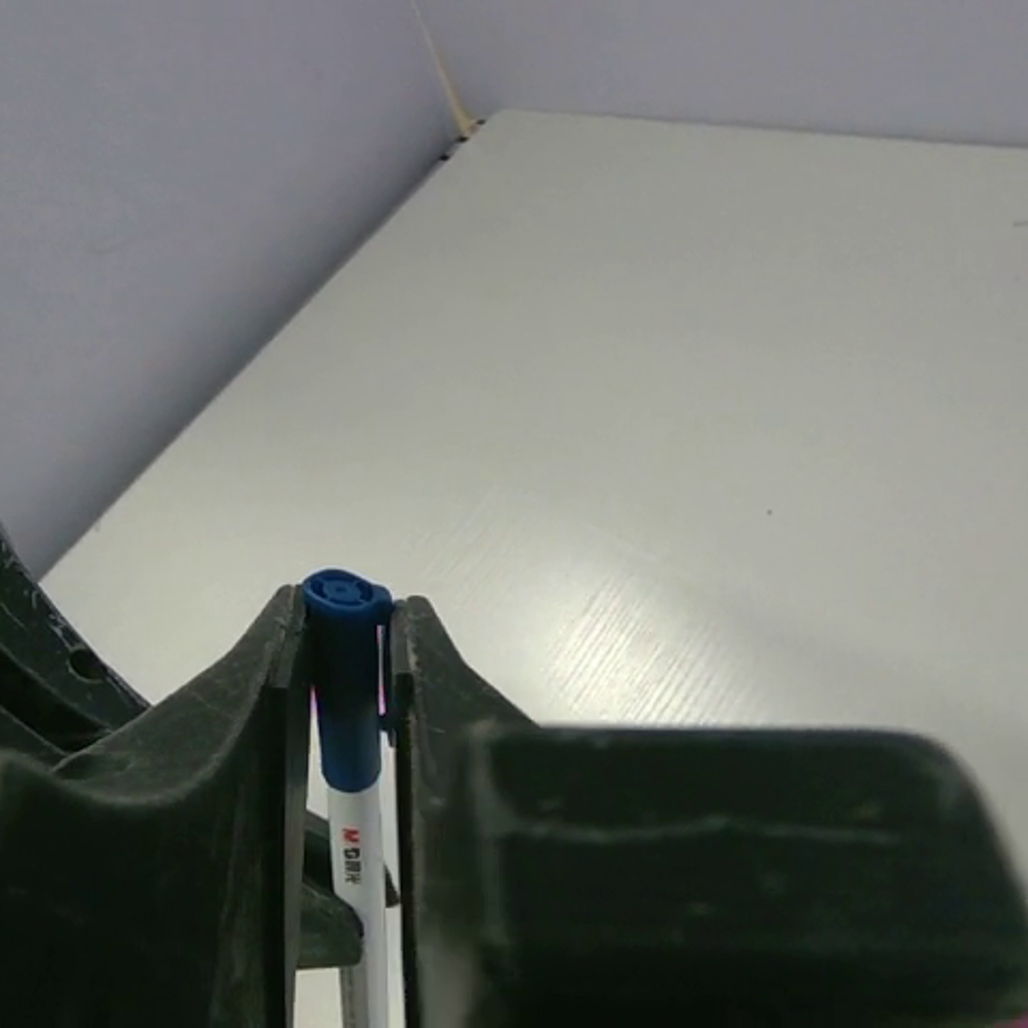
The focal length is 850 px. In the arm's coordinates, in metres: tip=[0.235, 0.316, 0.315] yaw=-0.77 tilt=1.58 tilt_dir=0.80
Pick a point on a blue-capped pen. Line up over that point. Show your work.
Blue-capped pen: at (350, 609)
Going straight down, the gripper lands at: (375, 602)
Offset right in the image ≈ 0.002 m
Offset up in the image ≈ -0.009 m
Image right, in the arm's axes = (cos(yaw), sin(yaw)) = (cos(-0.77), sin(-0.77)) = (0.718, -0.696)
Image up, in the arm's axes = (-sin(yaw), cos(yaw)) = (0.696, 0.718)
Move = offset right × image right + offset up × image up = 0.002 × (0.718, -0.696) + (-0.009) × (0.696, 0.718) = (-0.005, -0.008) m
Target = tip + move = (0.235, 0.316) + (-0.005, -0.008) = (0.230, 0.308) m
Length of the move = √((-0.005)² + (-0.008)²) = 0.009 m
Lined up before moving (within 0.02 m)? 0.009 < 0.02, so yes
